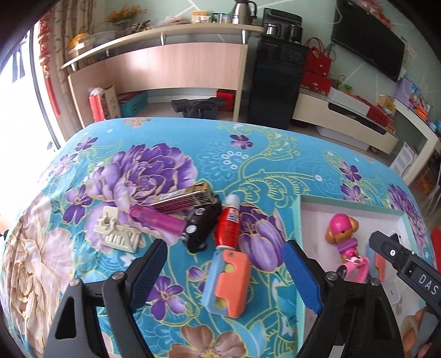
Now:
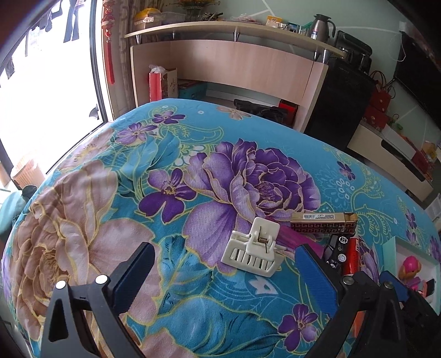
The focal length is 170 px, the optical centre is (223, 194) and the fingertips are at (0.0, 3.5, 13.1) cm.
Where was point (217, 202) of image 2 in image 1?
[106, 202]
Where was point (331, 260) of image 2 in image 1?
[183, 232]
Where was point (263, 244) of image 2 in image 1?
[107, 224]
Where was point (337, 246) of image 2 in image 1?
[191, 218]
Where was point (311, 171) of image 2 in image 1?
[192, 153]
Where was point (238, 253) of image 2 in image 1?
[106, 236]
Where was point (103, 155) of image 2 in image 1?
[43, 188]
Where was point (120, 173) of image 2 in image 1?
[51, 198]
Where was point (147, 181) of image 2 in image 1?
[66, 199]
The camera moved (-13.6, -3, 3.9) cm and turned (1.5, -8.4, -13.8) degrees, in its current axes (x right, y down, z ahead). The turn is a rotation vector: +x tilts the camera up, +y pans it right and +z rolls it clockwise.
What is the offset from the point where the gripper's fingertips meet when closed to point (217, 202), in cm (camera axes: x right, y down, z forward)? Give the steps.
Same point in image 1: (106, 202)
Lens distortion: too large to triangulate
Depth by eye ≈ 19.3 cm
Right of the camera = (x − centre x) × depth ÷ focal length = (217 − 223) × 19.3 ÷ 170 = -0.7 cm
Down from the camera = (y − centre y) × depth ÷ focal length = (202 − 194) × 19.3 ÷ 170 = 0.9 cm
From the fingertips = (right, down, depth) − fingertips = (-0.7, 0.9, 19.3) − (0.0, 3.5, 13.1) = (-0.7, -2.6, 6.2) cm
If I closed now, would that point be between the fingertips? no
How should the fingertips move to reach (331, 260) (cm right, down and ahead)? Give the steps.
Same point in image 1: (183, 232)
Lens distortion: too large to triangulate
Depth by eye ≈ 13.9 cm
Right of the camera ≈ 11.1 cm
Down from the camera ≈ 6.8 cm
From the fingertips = (right, down, depth) − fingertips = (11.1, 6.8, 13.9) − (0.0, 3.5, 13.1) = (11.1, 3.3, 0.8) cm
If I closed now, would that point be between the fingertips? no
